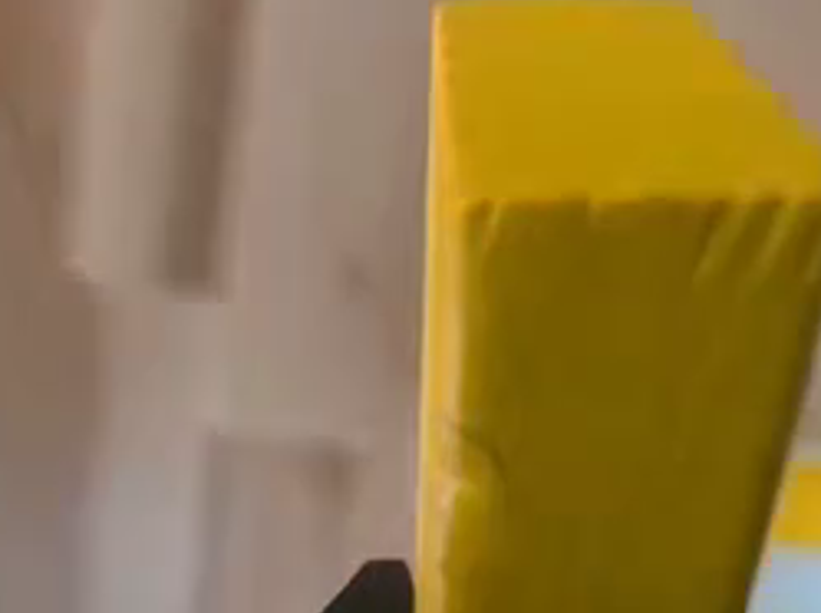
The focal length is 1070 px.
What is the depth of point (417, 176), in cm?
30.5
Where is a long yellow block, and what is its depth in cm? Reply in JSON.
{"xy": [634, 192], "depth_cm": 4.7}
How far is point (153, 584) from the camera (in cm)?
32.2
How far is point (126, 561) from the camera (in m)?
0.321
